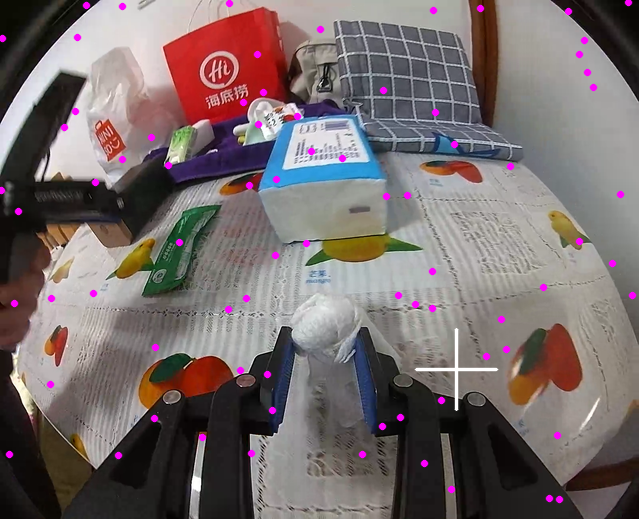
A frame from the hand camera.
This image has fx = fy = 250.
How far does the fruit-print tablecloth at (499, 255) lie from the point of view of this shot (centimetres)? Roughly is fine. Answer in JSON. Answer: {"result_cm": 16}
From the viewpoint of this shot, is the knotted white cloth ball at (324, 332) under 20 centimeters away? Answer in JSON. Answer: {"result": true}
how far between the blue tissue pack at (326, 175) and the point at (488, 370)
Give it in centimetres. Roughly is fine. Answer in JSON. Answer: {"result_cm": 16}
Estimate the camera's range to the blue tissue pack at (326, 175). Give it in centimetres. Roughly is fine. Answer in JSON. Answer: {"result_cm": 16}
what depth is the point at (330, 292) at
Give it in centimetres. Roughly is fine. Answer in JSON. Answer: {"result_cm": 16}
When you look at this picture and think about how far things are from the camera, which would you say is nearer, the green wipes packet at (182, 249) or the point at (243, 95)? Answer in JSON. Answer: {"result": "green wipes packet at (182, 249)"}
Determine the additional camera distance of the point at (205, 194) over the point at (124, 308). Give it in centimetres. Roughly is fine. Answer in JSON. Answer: {"result_cm": 10}
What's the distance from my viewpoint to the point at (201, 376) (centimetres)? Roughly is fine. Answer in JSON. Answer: {"result_cm": 13}
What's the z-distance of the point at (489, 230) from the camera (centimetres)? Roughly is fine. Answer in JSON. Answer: {"result_cm": 18}
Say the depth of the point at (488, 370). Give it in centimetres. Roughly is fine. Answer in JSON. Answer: {"result_cm": 11}
